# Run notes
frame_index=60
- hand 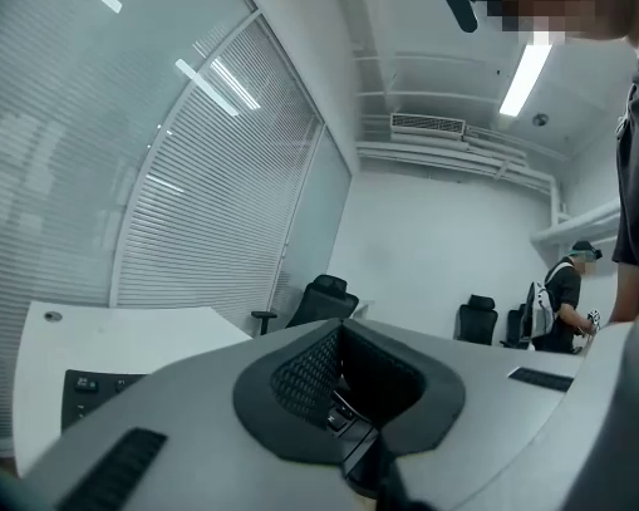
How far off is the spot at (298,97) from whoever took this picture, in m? The scene depth at the spot at (298,97) is 1.1 metres.
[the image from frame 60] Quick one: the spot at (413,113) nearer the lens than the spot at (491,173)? No.
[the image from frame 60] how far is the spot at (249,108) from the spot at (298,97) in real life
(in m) The actual distance between the spot at (298,97) and the spot at (249,108) is close to 0.5 metres.
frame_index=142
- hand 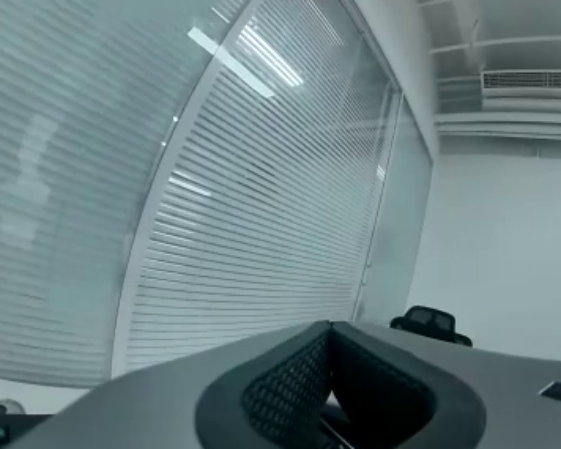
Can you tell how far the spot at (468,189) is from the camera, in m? From the viewpoint of this photo, the spot at (468,189) is 1.7 metres away.
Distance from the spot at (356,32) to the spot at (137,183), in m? The vector from the spot at (137,183) to the spot at (356,32) has a length of 1.1 metres.
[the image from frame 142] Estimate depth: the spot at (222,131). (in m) In camera coordinates, the spot at (222,131) has a depth of 0.6 metres.
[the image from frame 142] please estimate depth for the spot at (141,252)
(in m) The photo places the spot at (141,252) at a depth of 0.5 metres.
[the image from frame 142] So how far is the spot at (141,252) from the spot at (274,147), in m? A straight line from the spot at (141,252) to the spot at (274,147) would be 0.4 metres long.
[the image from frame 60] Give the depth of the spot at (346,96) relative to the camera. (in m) The spot at (346,96) appears at a camera distance of 1.5 metres.
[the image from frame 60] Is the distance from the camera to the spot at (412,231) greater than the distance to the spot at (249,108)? Yes.
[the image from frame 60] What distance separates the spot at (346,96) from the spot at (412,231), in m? Taking depth into account, the spot at (346,96) and the spot at (412,231) are 1.7 metres apart.
